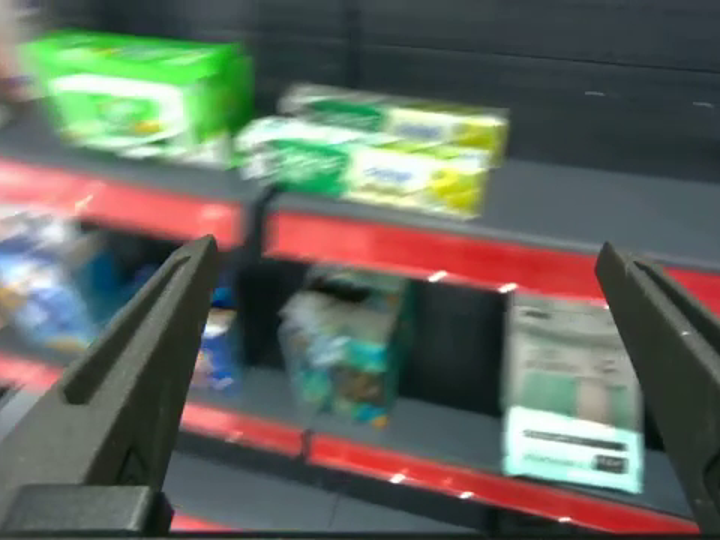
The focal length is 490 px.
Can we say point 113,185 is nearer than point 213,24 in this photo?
Yes

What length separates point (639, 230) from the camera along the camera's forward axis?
0.410 meters

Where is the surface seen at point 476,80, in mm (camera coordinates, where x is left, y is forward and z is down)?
(-142, 598, -231)

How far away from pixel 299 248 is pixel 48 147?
28.9 cm

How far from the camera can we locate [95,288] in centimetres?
73.2

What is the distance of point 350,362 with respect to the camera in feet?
1.992

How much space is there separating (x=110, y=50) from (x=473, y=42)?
1.260ft

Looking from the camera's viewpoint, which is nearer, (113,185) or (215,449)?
(113,185)

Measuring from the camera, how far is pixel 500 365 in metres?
0.764

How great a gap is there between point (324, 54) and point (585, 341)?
52.0 cm

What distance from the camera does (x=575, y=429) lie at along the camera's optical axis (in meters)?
0.633

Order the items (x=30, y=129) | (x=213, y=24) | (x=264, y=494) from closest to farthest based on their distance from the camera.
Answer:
(x=30, y=129), (x=213, y=24), (x=264, y=494)

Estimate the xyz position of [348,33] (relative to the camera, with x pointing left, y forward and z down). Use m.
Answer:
(0.014, 0.604, -0.288)

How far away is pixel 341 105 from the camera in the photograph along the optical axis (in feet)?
1.601

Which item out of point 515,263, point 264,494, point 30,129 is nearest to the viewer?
point 515,263

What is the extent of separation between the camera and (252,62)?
655mm

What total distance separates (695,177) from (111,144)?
0.567 metres

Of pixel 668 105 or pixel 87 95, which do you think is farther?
pixel 668 105

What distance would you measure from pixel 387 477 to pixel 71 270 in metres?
0.520

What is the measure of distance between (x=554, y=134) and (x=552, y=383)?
327 mm

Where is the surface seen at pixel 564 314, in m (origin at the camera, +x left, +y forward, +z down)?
(-0.294, 0.697, 0.064)

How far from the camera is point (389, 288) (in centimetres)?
64.3

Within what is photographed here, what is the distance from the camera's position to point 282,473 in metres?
0.959
